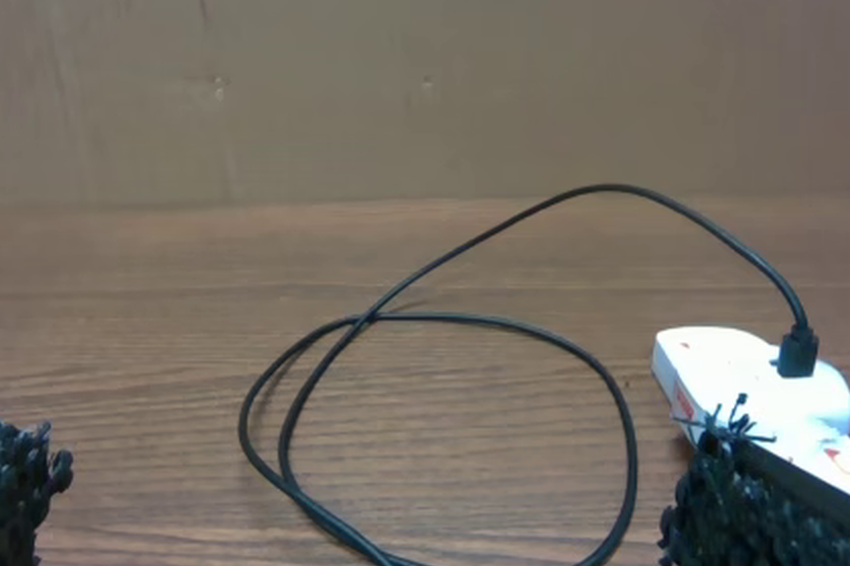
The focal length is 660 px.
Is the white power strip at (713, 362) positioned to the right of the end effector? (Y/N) Y
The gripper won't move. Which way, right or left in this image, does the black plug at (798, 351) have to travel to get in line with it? left
